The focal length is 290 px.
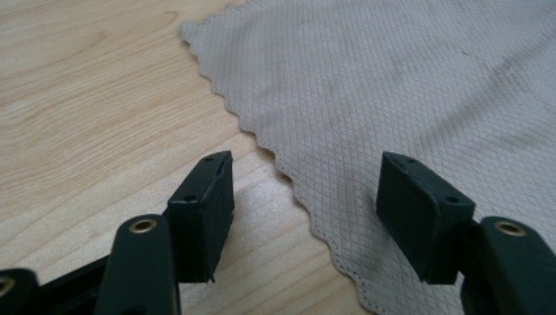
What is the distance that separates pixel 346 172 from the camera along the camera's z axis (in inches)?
4.54

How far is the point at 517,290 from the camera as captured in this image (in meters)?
0.047

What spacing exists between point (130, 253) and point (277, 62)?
4.66 inches

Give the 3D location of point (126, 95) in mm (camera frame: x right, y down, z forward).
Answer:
(-73, -30, 137)

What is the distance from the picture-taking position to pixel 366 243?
0.330 ft

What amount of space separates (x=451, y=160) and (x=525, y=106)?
0.052 meters

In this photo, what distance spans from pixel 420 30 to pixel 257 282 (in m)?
0.160

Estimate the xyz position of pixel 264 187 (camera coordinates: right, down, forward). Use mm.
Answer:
(-6, 11, 112)

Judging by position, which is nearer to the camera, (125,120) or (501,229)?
(501,229)

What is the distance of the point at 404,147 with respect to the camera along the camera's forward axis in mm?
119

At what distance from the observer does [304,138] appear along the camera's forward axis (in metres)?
0.124

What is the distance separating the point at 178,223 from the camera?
2.63 inches

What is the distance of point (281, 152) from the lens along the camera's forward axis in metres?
0.120

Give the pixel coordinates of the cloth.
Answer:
(405, 84)

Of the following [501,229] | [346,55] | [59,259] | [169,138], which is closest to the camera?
[501,229]

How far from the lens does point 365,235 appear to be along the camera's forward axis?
0.102m

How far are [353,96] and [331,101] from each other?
0.012m

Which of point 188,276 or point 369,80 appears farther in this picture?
point 369,80
